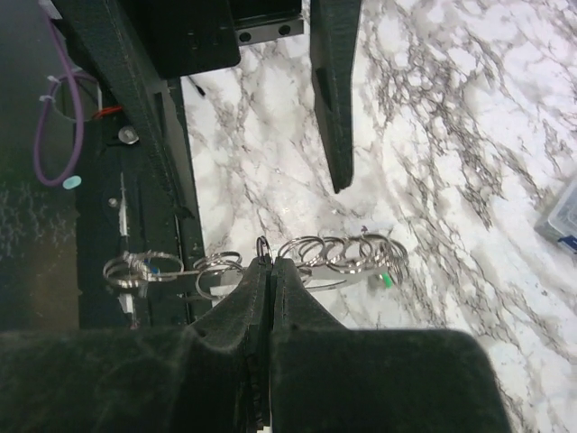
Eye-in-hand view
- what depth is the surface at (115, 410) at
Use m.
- Maybe 0.030 m.
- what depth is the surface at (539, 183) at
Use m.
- Maybe 0.505 m.
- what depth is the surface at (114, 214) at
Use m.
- Maybe 0.457 m.
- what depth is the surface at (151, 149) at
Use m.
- Maybe 0.132 m.
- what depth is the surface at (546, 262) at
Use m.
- Maybe 0.464 m.
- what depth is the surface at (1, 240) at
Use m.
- Maybe 0.438 m.
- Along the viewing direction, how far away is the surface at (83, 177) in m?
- Somewhere near 0.472 m.
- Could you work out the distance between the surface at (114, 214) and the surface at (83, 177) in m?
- Straight line: 0.072 m.
